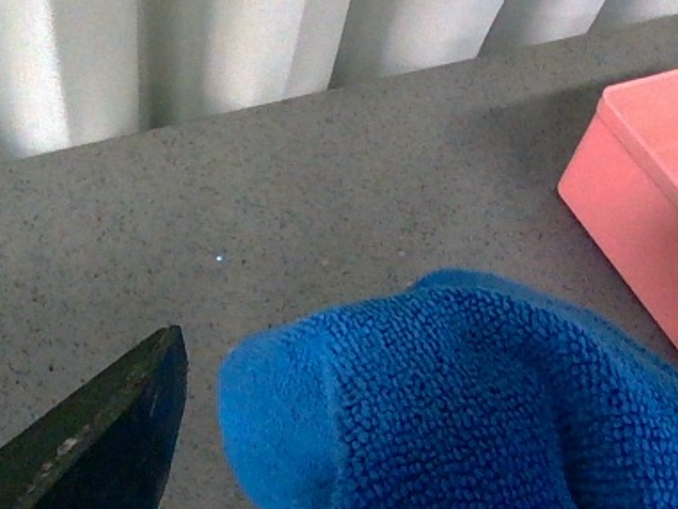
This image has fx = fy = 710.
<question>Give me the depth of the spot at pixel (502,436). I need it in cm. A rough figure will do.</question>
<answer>Roughly 11 centimeters.</answer>
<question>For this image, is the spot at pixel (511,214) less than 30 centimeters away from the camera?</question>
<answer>no</answer>
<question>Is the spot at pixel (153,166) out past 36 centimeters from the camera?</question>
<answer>yes</answer>
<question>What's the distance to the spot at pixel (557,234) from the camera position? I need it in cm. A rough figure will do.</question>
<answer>54 centimeters from the camera.</answer>
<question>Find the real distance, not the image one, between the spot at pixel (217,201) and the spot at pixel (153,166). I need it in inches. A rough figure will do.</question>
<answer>Straight line: 2 inches.</answer>
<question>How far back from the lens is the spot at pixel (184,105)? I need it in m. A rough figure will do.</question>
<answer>It's roughly 0.58 meters from the lens.</answer>
